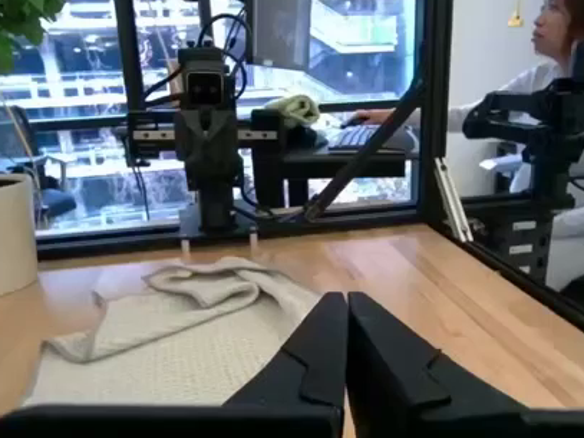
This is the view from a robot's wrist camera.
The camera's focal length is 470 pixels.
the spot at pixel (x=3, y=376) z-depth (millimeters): 426
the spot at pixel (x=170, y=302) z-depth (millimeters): 548
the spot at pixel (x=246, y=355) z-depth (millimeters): 434
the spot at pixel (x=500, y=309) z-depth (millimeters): 486
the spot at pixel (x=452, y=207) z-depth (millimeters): 737
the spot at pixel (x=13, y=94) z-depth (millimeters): 3119
